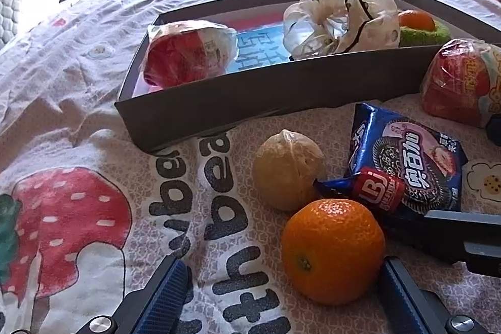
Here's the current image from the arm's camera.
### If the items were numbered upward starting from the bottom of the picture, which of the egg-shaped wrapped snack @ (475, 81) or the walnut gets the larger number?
The egg-shaped wrapped snack.

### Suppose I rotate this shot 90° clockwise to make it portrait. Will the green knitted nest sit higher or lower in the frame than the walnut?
Lower.

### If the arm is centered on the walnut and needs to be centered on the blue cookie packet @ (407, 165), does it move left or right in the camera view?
Right.

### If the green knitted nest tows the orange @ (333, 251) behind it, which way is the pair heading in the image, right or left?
Right.

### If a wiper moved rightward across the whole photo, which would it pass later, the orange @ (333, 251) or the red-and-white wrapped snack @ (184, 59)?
The orange.

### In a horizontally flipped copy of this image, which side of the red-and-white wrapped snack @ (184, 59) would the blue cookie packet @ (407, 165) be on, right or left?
Left.

